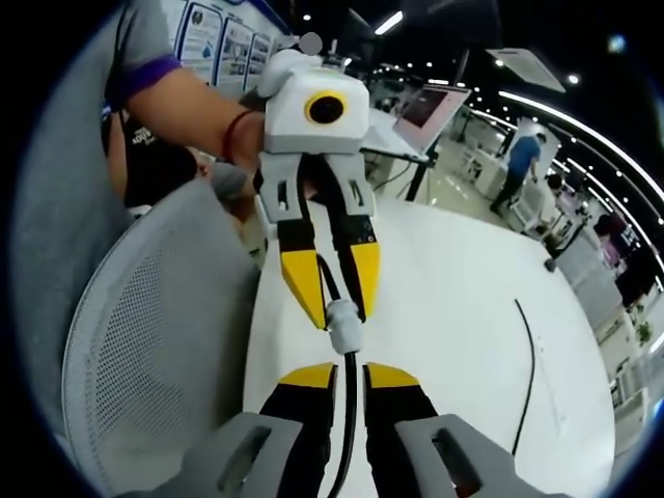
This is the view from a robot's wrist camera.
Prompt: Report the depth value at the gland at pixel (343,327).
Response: Close to 122 millimetres.

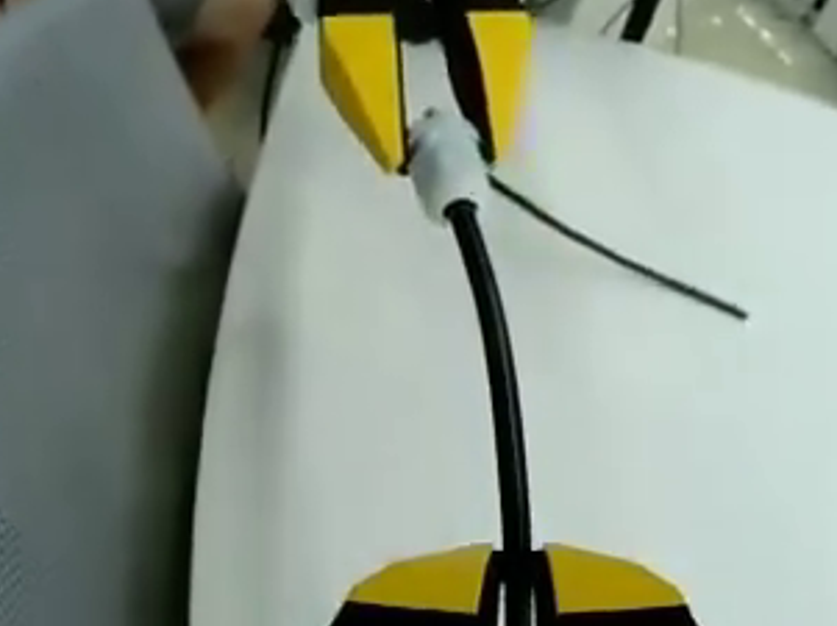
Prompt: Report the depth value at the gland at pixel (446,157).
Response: Close to 153 millimetres.

